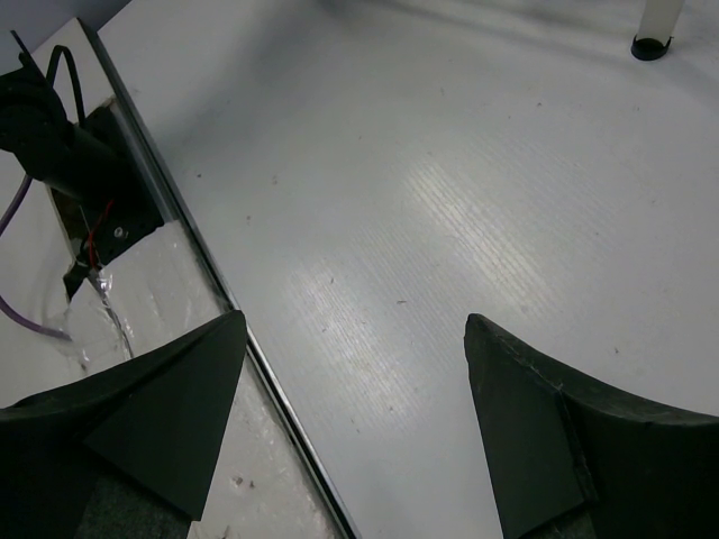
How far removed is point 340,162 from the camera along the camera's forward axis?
0.374 metres

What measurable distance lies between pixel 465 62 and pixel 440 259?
0.173m

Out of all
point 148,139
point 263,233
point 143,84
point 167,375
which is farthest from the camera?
point 143,84

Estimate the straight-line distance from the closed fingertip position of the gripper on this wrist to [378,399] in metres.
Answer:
0.169

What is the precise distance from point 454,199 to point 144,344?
0.942 feet

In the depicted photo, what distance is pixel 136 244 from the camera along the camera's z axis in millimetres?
411

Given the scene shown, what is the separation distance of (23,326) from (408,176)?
0.420 m

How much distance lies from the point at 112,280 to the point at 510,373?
1.341 ft

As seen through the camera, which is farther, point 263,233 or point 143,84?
point 143,84

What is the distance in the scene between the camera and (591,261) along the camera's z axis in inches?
11.15

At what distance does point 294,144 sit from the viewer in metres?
0.398

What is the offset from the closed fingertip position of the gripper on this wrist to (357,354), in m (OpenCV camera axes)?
(-0.002, 0.043, 0.167)

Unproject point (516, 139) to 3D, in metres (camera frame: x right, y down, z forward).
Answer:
(0.110, -0.095, 0.327)

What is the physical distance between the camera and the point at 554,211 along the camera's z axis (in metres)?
0.301

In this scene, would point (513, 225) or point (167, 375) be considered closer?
point (167, 375)

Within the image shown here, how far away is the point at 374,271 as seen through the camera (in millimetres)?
332

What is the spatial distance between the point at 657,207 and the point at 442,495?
0.228 metres

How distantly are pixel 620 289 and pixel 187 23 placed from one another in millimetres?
533

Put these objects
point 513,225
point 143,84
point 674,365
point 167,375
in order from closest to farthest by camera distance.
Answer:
point 167,375, point 674,365, point 513,225, point 143,84

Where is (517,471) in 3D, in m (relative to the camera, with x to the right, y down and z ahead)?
(0.032, 0.044, 0.095)

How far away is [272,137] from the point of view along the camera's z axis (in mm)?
410

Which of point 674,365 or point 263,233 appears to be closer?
point 674,365

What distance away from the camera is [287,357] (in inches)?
13.17

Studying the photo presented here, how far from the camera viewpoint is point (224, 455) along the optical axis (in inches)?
12.68

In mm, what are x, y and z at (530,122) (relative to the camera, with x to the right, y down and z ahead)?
(121, -108, 327)

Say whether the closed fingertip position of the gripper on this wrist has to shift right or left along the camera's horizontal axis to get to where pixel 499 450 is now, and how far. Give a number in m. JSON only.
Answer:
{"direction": "right", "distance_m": 0.038}

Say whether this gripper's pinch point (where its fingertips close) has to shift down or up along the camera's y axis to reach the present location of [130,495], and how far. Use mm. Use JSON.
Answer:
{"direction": "down", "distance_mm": 23}
